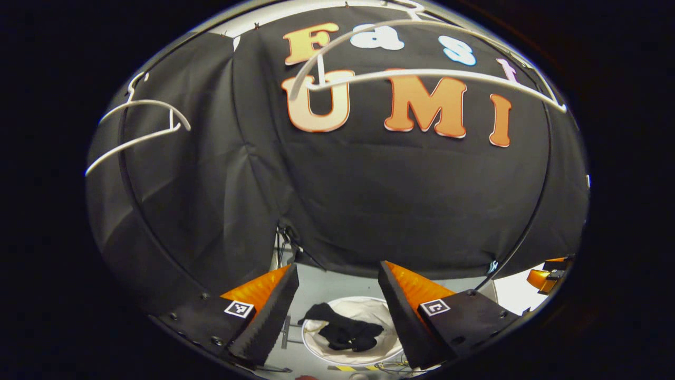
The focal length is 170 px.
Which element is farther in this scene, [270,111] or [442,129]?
[270,111]

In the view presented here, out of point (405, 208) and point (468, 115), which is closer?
point (468, 115)

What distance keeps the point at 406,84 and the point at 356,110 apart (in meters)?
0.24

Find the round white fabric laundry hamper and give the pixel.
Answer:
(316, 348)

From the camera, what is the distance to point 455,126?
1.679ft

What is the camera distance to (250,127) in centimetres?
77.1

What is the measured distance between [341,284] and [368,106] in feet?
4.19

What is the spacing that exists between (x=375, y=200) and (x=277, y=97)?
0.78 meters

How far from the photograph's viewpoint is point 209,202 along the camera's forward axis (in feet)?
2.10

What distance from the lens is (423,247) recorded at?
0.92 metres

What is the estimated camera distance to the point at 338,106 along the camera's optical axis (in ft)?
2.04

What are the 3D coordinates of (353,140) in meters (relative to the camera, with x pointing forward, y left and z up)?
(0.701, -0.069, 0.256)

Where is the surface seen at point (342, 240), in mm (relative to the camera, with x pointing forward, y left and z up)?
(1057, -35, -362)

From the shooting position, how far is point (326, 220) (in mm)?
1015

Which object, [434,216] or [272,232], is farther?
[272,232]

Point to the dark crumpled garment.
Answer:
[345,330]

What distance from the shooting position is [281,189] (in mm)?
971

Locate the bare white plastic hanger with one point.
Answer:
(422,70)

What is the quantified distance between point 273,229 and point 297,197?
29.0 cm

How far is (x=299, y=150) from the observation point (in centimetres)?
83.0
